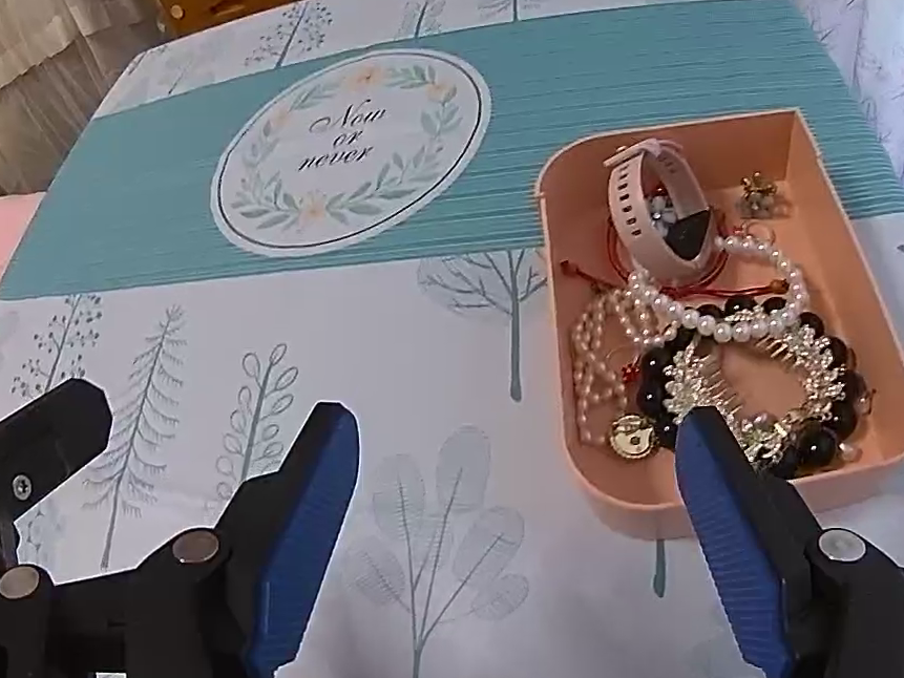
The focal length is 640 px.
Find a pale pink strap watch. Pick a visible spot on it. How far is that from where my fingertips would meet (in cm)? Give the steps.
Where the fingertips would meet: pixel (519, 439), depth: about 12.9 cm
Pale pink strap watch: pixel (631, 211), depth: about 25.7 cm
Ahead = object depth - fingertip depth = 25.7 - 12.9 = 12.8 cm
Right of the fingertips: about 4.6 cm
Down from the fingertips: about -5.7 cm
Total distance = sqrt(ahead^2 + right^2 + down^2) = sqrt(12.8^2 + 4.6^2 + (-5.7)^2) = 14.7 cm
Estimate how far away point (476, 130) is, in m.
0.40
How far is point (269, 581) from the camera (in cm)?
7.2
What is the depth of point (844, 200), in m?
0.31
